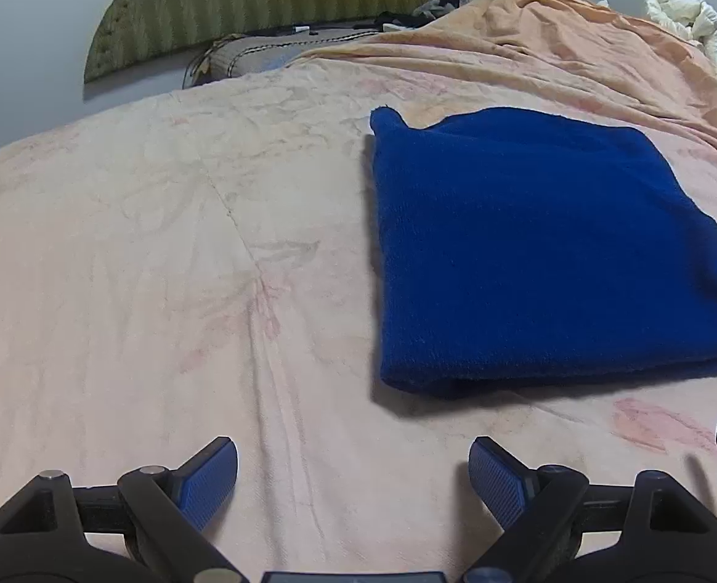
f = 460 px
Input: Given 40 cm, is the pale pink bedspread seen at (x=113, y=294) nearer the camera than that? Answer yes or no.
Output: yes
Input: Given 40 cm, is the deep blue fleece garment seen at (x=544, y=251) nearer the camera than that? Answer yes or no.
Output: yes
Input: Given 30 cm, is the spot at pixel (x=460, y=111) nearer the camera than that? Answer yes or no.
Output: no
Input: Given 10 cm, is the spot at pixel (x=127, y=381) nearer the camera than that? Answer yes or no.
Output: no
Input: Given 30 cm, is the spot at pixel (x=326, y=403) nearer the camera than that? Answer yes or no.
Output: yes
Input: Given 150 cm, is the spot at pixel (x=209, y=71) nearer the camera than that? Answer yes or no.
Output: yes
